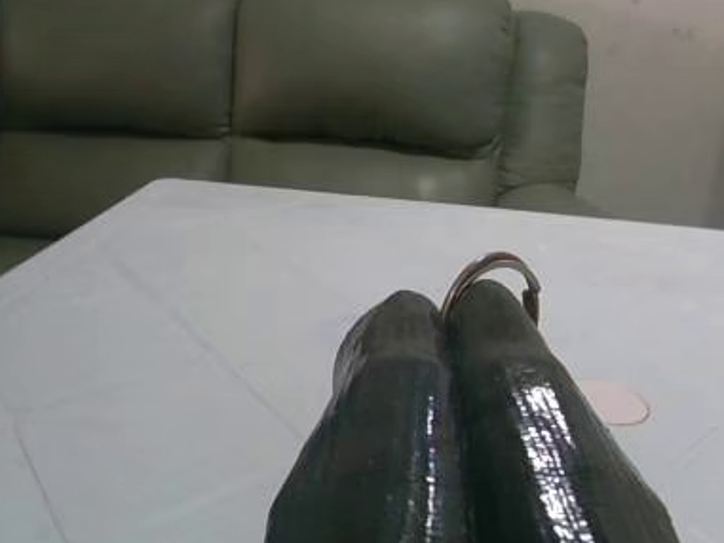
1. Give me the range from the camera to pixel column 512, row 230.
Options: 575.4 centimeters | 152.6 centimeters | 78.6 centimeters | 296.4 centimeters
78.6 centimeters
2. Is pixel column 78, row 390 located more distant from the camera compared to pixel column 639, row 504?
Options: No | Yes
Yes
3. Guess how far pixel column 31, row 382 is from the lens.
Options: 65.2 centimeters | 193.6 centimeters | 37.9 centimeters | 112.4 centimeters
37.9 centimeters
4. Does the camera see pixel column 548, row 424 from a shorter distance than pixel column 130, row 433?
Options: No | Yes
Yes
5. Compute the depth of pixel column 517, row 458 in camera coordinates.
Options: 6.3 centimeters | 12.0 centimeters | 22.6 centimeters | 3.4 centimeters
6.3 centimeters
